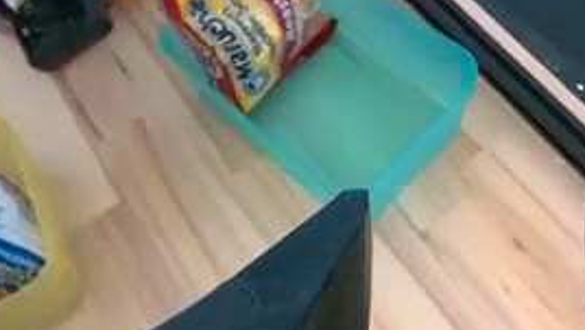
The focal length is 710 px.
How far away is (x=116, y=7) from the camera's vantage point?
588 mm

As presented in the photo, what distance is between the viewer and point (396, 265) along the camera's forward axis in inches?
17.71

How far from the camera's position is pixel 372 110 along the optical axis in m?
0.502

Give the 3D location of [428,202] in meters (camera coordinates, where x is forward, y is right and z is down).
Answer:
(0.465, 0.090, 0.024)

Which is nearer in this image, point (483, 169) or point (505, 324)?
point (505, 324)

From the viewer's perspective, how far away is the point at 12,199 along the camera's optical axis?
0.411 metres

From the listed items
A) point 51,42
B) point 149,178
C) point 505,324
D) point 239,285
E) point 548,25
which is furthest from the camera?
point 548,25

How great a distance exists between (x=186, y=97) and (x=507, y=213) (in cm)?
24.5

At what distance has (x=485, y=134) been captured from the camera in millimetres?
480

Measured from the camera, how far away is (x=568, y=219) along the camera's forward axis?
1.449 ft

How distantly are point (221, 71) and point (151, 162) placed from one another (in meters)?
0.091

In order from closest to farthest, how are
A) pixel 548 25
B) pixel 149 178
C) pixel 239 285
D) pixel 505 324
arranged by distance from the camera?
1. pixel 239 285
2. pixel 505 324
3. pixel 149 178
4. pixel 548 25

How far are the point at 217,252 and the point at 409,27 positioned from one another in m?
0.197

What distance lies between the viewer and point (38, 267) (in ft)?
1.389

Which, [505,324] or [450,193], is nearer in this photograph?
[505,324]

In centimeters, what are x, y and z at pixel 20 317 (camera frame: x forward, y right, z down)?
(43.9, -14.8, 8.4)

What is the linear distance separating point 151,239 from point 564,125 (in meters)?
0.283

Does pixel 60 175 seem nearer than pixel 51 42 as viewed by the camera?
No

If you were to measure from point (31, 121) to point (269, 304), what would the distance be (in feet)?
1.687

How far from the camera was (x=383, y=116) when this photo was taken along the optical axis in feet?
1.636

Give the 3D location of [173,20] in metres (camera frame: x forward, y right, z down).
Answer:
(0.438, -0.070, -0.087)

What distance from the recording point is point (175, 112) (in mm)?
532

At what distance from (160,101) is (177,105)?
1.4cm
